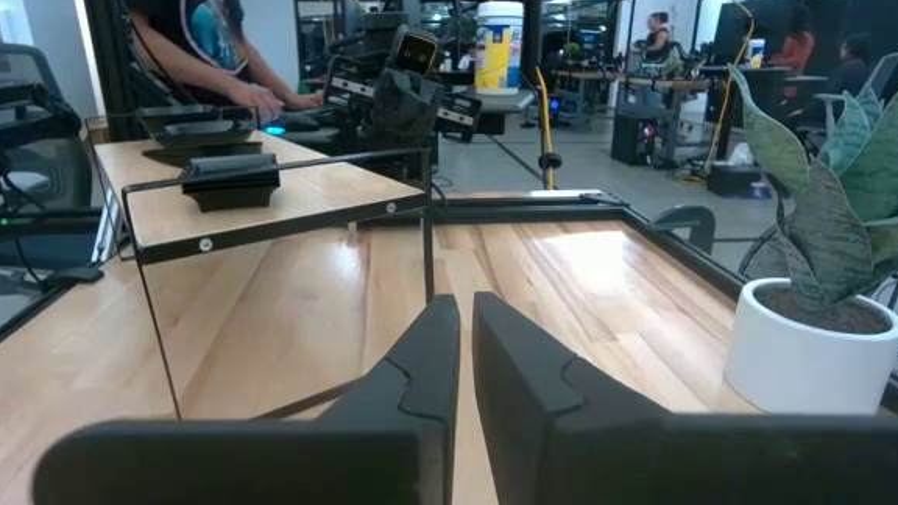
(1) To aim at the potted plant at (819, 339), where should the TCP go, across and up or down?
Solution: right by 25.4 cm, down by 12.9 cm
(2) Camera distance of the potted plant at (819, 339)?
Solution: approx. 33.1 cm
